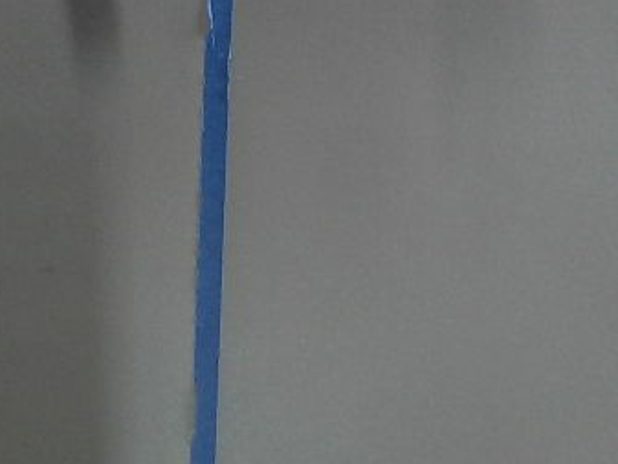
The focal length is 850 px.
Input: Can you tell how far the point at (4,382) is from the camera in inches? Leave out the unit.
Output: 13.1
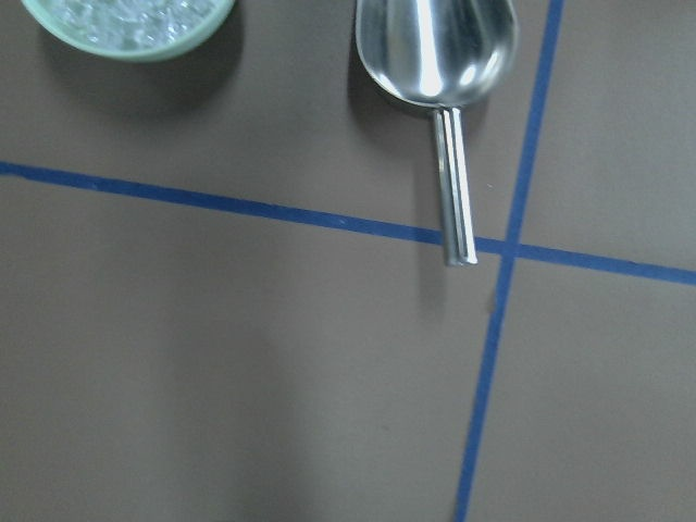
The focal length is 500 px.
Input: Can you tell how far the point at (622,133) is from the camera in inches? Leave out the unit.
Output: 13.8
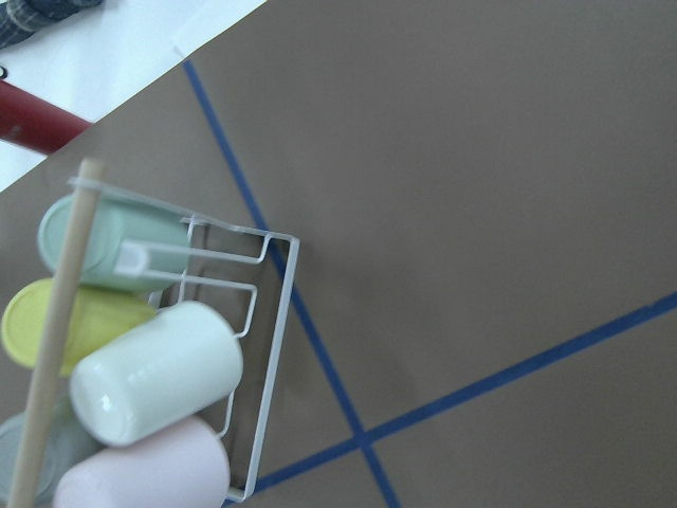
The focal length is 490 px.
Input: Can you tell how far the point at (101,150) is from the camera in inches? Leave out the unit.
Output: 19.9
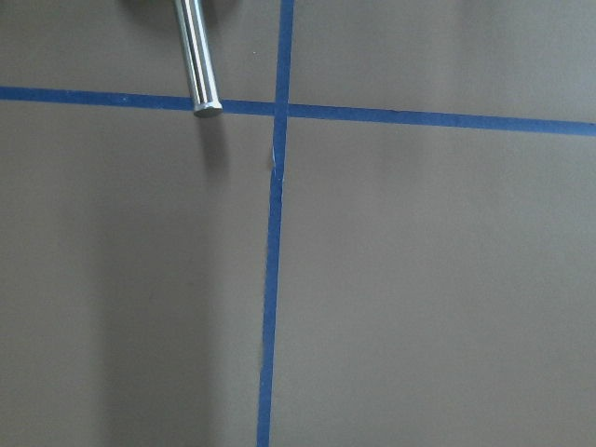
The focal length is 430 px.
Input: Can you tell how far the point at (309,146) is from the camera in inches? Leave out the unit.
Output: 13.2
